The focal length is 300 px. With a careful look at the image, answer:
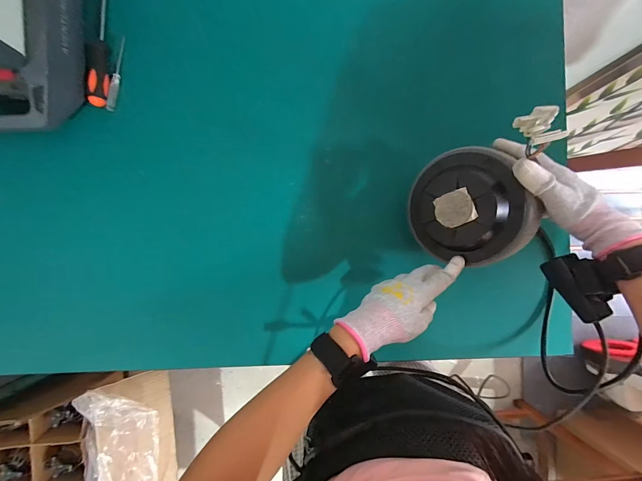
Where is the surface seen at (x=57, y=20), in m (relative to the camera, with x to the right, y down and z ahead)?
(-0.340, -0.284, 0.392)

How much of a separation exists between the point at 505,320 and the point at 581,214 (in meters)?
0.250

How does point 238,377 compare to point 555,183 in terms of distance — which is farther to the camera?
point 238,377

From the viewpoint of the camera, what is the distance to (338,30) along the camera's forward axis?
481 mm

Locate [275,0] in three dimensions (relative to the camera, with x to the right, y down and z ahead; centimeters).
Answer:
(-6.9, -36.1, 45.7)

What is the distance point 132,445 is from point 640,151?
1718mm

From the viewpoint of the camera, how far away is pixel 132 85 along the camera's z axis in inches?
17.93

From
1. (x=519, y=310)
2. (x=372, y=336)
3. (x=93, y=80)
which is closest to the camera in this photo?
(x=372, y=336)

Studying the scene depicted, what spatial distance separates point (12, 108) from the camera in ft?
1.391

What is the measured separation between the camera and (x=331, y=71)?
19.08 inches

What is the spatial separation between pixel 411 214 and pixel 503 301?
23.8 cm

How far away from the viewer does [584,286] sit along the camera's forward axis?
0.298 metres

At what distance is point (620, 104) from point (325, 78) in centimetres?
83.4

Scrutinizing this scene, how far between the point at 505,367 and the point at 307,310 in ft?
3.809

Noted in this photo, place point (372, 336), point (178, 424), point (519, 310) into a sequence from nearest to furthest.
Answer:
point (372, 336)
point (519, 310)
point (178, 424)

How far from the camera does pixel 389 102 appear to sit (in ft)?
1.623

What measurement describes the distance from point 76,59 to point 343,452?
1.937 ft

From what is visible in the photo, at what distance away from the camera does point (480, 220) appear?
1.124ft

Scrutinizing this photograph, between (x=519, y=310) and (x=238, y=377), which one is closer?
(x=519, y=310)

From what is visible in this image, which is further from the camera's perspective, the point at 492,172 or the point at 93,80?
the point at 93,80

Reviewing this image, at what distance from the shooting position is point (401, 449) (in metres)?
0.300

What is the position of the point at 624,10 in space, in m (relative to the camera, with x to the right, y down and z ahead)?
(0.569, -0.431, 0.570)

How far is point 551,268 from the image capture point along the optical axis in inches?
12.89
